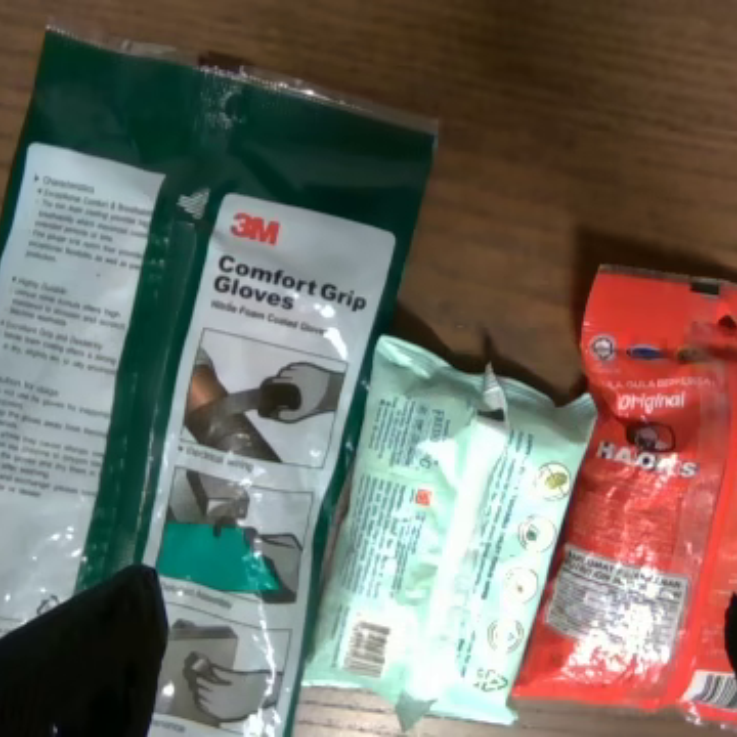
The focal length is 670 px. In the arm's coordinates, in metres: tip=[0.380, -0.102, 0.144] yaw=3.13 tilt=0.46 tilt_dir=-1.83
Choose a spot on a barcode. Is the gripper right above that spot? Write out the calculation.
Barcode: pixel (367, 643)
Spot straight below the gripper: (393, 466)
Offset right in the picture ≈ -0.007 m
Offset up in the picture ≈ -0.062 m
Picture right, in the arm's axes = (cos(yaw), sin(yaw)) = (cos(3.13), sin(3.13)) = (-1.000, 0.012)
Picture up, in the arm's axes = (-sin(yaw), cos(yaw)) = (-0.012, -1.000)
Move = offset right × picture right + offset up × picture up = -0.007 × (-1.000, 0.012) + (-0.062) × (-0.012, -1.000) = (0.008, 0.062) m
Target = tip + move = (0.380, -0.102) + (0.008, 0.062) = (0.388, -0.040) m
Length of the move = √(0.008² + 0.062²) = 0.063 m
Lined up (within 0.02 m)? 0.063 ≥ 0.02, so no
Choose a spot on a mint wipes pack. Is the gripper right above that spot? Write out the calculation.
Mint wipes pack: pixel (471, 447)
Spot straight below the gripper: (393, 466)
Offset right in the picture ≈ 0.027 m
Offset up in the picture ≈ 0.006 m
Picture right, in the arm's axes = (cos(yaw), sin(yaw)) = (cos(3.13), sin(3.13)) = (-1.000, 0.012)
Picture up, in the arm's axes = (-sin(yaw), cos(yaw)) = (-0.012, -1.000)
Move = offset right × picture right + offset up × picture up = 0.027 × (-1.000, 0.012) + 0.006 × (-0.012, -1.000) = (-0.027, -0.006) m
Target = tip + move = (0.380, -0.102) + (-0.027, -0.006) = (0.353, -0.108) m
Length of the move = √((-0.027)² + (-0.006)²) = 0.028 m
Lined up (within 0.02 m)? 0.028 ≥ 0.02, so no
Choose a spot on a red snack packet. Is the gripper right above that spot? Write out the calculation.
Red snack packet: pixel (721, 361)
Spot straight below the gripper: (393, 466)
Offset right in the picture ≈ 0.115 m
Offset up in the picture ≈ 0.036 m
Picture right, in the arm's axes = (cos(yaw), sin(yaw)) = (cos(3.13), sin(3.13)) = (-1.000, 0.012)
Picture up, in the arm's axes = (-sin(yaw), cos(yaw)) = (-0.012, -1.000)
Move = offset right × picture right + offset up × picture up = 0.115 × (-1.000, 0.012) + 0.036 × (-0.012, -1.000) = (-0.115, -0.035) m
Target = tip + move = (0.380, -0.102) + (-0.115, -0.035) = (0.265, -0.137) m
Length of the move = √((-0.115)² + (-0.035)²) = 0.120 m
Lined up (within 0.02 m)? 0.120 ≥ 0.02, so no
